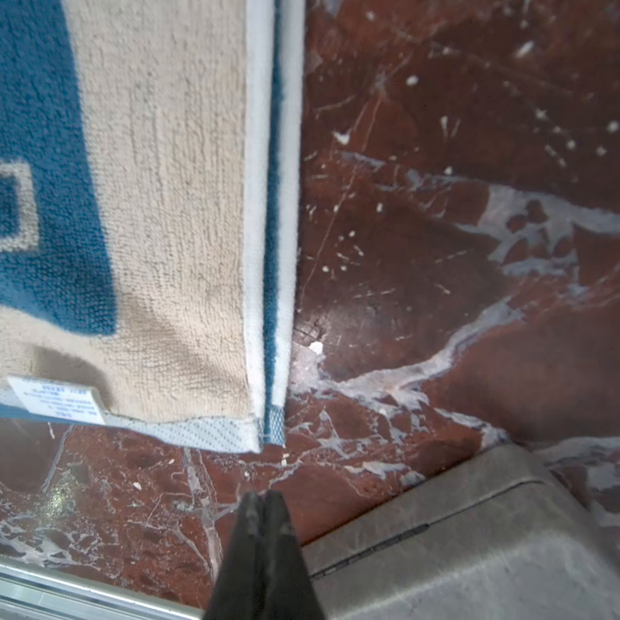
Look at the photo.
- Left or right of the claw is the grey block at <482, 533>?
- right
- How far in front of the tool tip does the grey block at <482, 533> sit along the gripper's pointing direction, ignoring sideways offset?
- 1.2 centimeters
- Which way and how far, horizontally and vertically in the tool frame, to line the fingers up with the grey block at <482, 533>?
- right: 7.6 centimeters, then down: 3.2 centimeters
